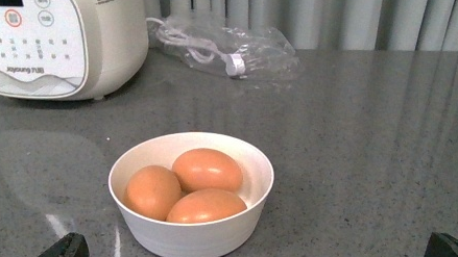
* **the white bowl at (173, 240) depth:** 0.27 m
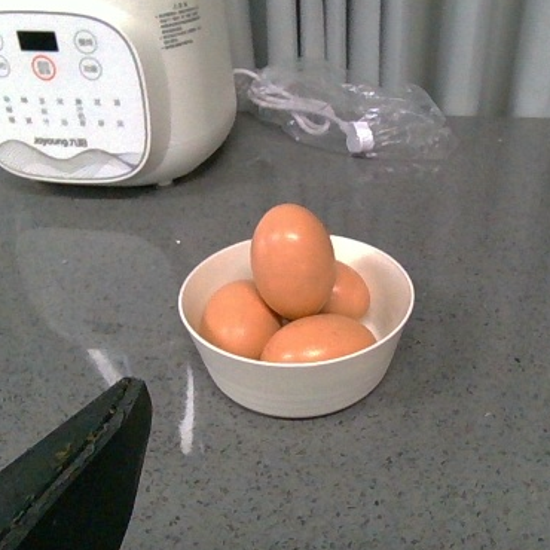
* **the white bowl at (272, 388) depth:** 0.27 m
